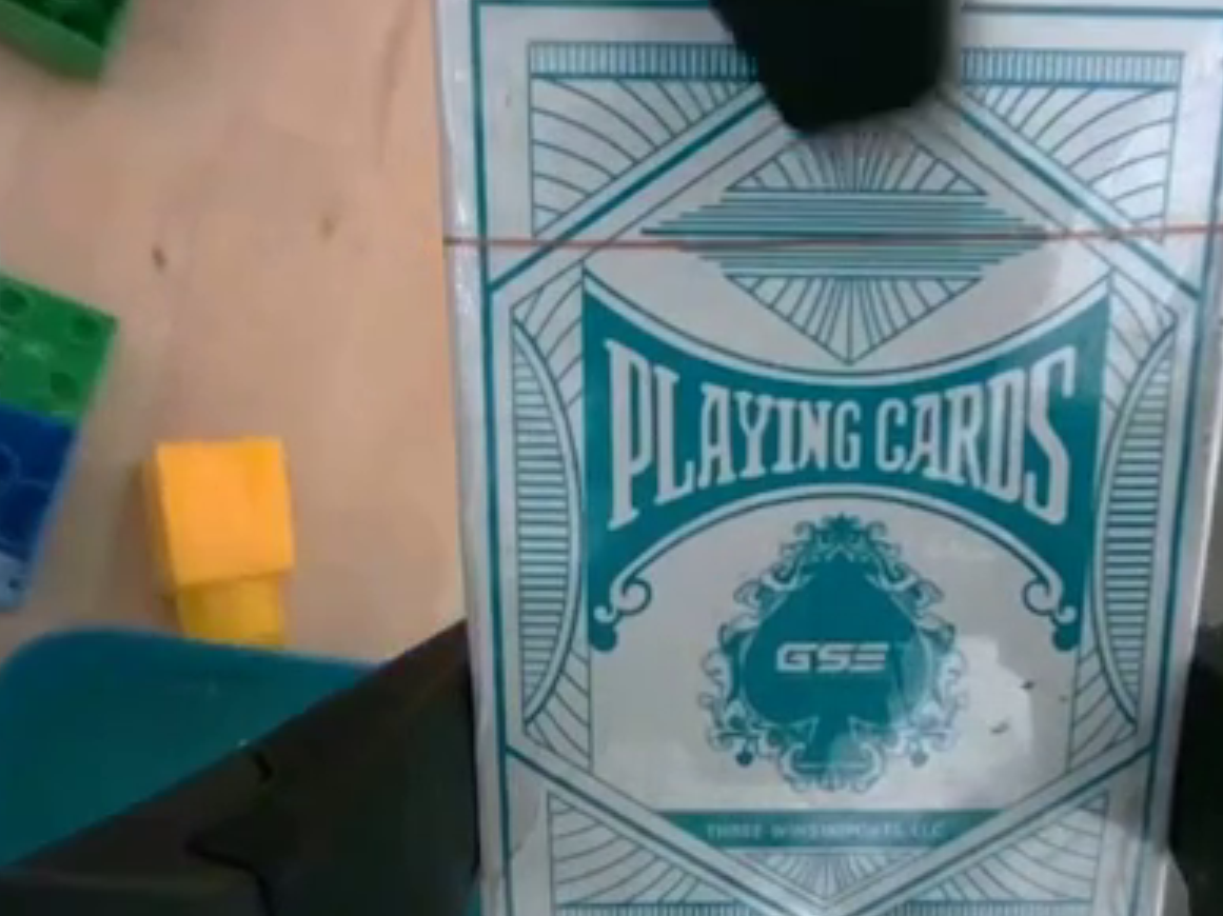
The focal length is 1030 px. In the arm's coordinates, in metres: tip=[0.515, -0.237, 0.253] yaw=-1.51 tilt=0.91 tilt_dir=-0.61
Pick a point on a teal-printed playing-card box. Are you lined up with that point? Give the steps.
Teal-printed playing-card box: at (845, 349)
Where the gripper would land, going straight down: (811, 652)
Error right in the image ~ -0.019 m, after correcting for the viewing angle (in raw pixels, the point is right of the landing spot)
Error up in the image ~ 0.021 m
Image right, in the arm's axes = (cos(yaw), sin(yaw)) = (cos(-1.51), sin(-1.51)) = (0.061, -0.998)
Image up, in the arm's axes = (-sin(yaw), cos(yaw)) = (0.998, 0.061)
Move = error right * image right + error up * image up = -0.019 * (0.061, -0.998) + 0.021 * (0.998, 0.061) = (0.020, 0.020) m
Target = tip + move = (0.515, -0.237) + (0.020, 0.020) = (0.535, -0.217) m
Length of the move = sqrt(0.020**2 + 0.020**2) = 0.028 m
Lined up (within 0.02 m)? 0.028 >= 0.02, so no
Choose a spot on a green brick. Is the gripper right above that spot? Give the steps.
Green brick: at (36, 336)
Where the gripper would land, going straight down: (811, 652)
Error right in the image ~ -0.065 m
Error up in the image ~ 0.095 m
Image right, in the arm's axes = (cos(yaw), sin(yaw)) = (cos(-1.51), sin(-1.51)) = (0.061, -0.998)
Image up, in the arm's axes = (-sin(yaw), cos(yaw)) = (0.998, 0.061)
Move = error right * image right + error up * image up = -0.065 * (0.061, -0.998) + 0.095 * (0.998, 0.061) = (0.091, 0.071) m
Target = tip + move = (0.515, -0.237) + (0.091, 0.071) = (0.606, -0.166) m
Length of the move = sqrt(0.091**2 + 0.071**2) = 0.115 m
Lined up (within 0.02 m)? 0.115 >= 0.02, so no
